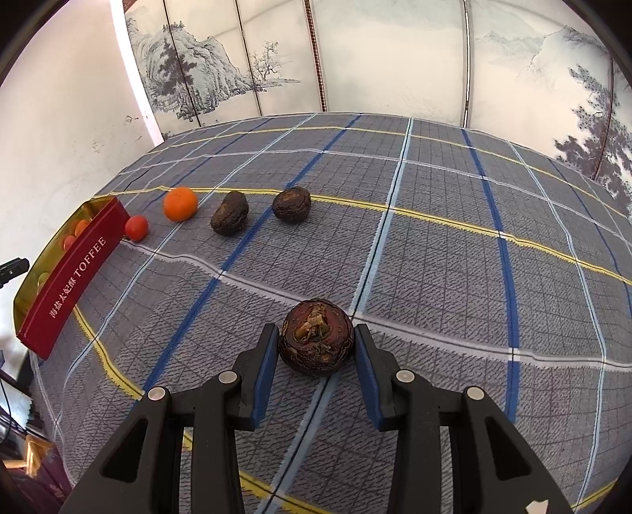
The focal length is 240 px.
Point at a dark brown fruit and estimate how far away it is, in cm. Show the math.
Location: (316, 332)
Edges: (308, 374), (326, 301)
Apparent size = √((326 − 308)² + (374 − 301)²) = 75 px
True size ≈ 3.6 cm
Depth = focal length × true size ÷ apparent size = 240 × 3.6 ÷ 75 = 11.5 cm
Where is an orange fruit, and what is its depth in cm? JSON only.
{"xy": [178, 204], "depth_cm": 21.9}
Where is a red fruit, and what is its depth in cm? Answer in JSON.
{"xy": [137, 227], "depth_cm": 21.8}
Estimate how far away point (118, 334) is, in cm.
14.8
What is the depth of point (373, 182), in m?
0.232
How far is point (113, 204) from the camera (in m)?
0.224
